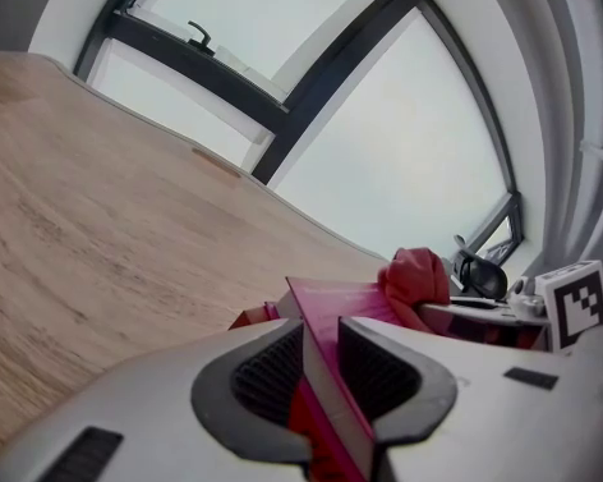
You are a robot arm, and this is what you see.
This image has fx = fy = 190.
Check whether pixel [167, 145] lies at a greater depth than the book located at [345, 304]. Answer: Yes
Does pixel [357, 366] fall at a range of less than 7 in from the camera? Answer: Yes
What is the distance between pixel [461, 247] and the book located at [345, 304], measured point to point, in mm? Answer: Roughly 763 mm.
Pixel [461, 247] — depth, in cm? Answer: 62.2 cm, roughly.
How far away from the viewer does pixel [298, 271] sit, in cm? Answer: That's 27.4 cm.
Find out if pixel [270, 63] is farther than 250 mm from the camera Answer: Yes
